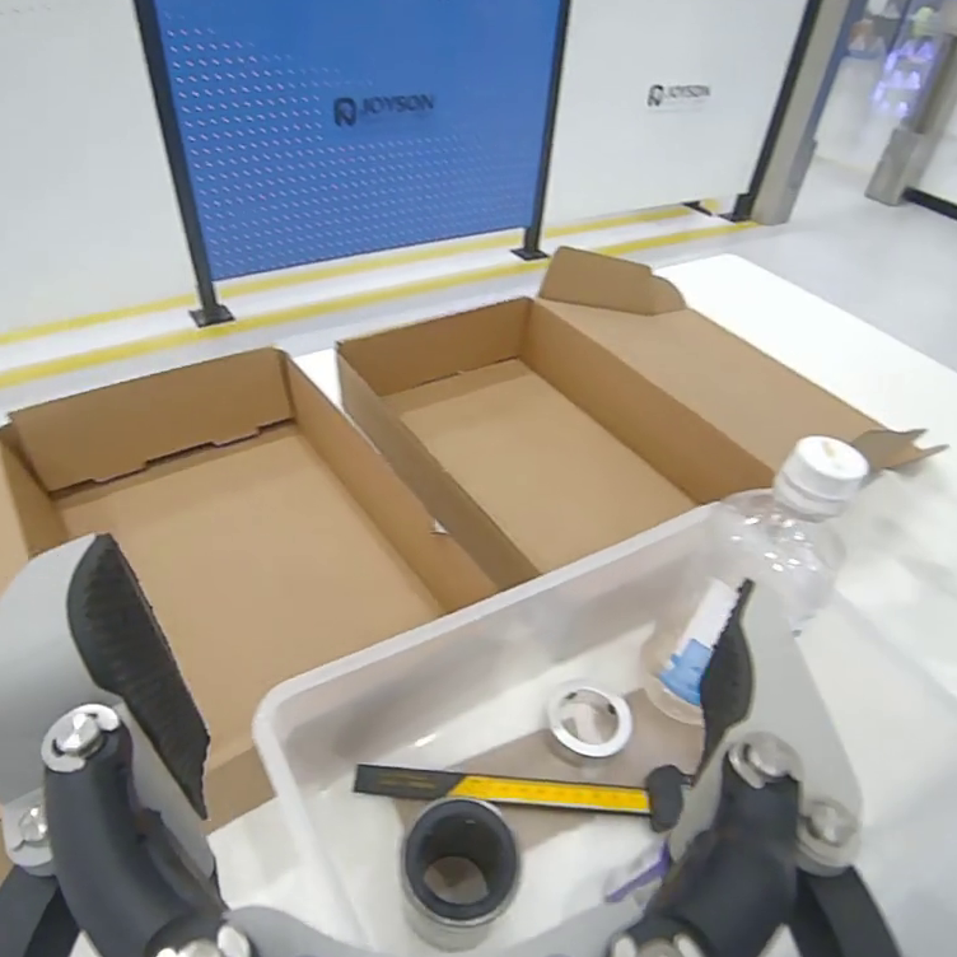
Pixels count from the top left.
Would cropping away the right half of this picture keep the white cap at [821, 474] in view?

no

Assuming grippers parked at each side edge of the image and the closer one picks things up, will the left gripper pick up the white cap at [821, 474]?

no

